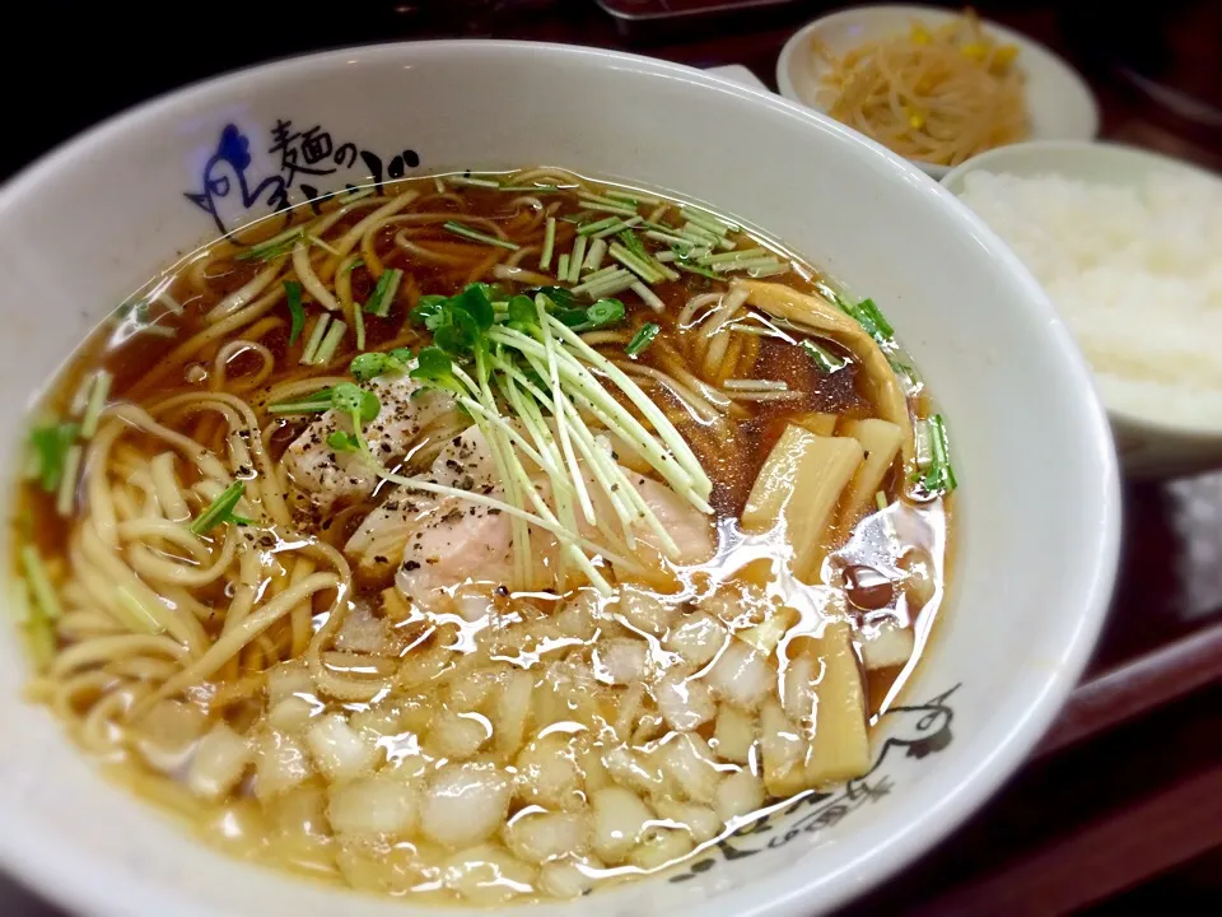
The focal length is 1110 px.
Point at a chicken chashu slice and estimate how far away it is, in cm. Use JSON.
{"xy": [489, 531], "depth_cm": 20.2}
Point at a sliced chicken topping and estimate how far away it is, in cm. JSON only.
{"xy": [379, 433], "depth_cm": 21.3}
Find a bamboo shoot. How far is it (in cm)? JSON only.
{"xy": [836, 710], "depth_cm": 18.2}
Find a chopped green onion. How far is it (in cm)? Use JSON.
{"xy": [40, 583], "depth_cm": 19.3}
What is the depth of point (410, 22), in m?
0.285
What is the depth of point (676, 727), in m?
0.184
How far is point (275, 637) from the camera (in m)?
0.192
